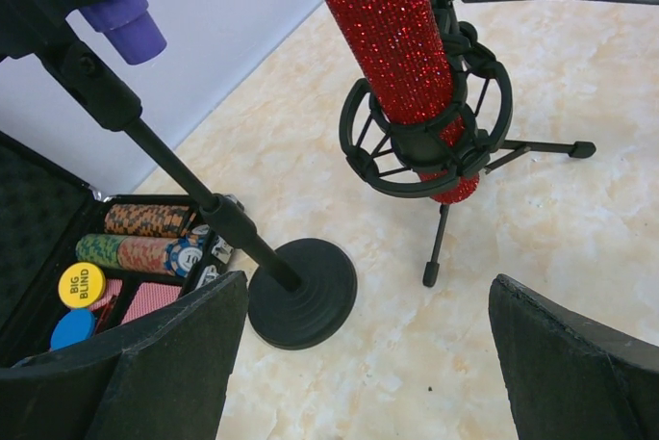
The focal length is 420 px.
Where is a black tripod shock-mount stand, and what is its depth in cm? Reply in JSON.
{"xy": [460, 159], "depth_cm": 21.1}
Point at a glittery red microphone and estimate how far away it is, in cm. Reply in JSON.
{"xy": [389, 29], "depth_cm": 16.6}
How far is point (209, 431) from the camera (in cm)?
11.6
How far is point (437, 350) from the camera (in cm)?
33.1
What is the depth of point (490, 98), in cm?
45.8
